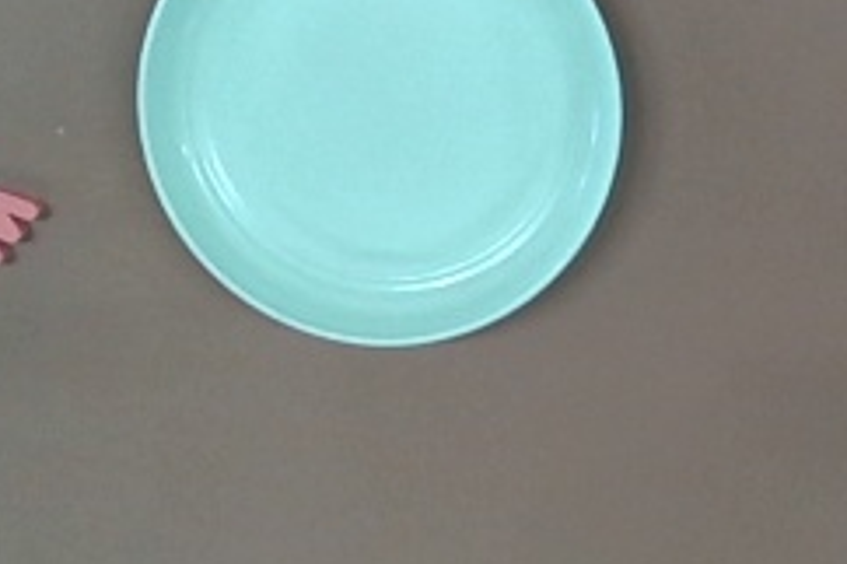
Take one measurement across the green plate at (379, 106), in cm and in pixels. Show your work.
Physical size ≈ 20.1 cm
Edge pixels: (138, 106), (624, 106)
Size in the image = 624 - 138 = 486 px
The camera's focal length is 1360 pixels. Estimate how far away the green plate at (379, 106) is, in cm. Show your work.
Distance from the camera = focal length · physical size / size in the image = 1360 · 20.1 / 486 = 56.2 cm
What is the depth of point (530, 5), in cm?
55.5
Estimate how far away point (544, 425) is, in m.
0.603
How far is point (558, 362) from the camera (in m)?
0.597
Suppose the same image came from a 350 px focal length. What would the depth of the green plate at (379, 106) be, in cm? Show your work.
Distance from the camera = focal length · physical size / size in the image = 350 · 20.1 / 486 = 14.5 cm
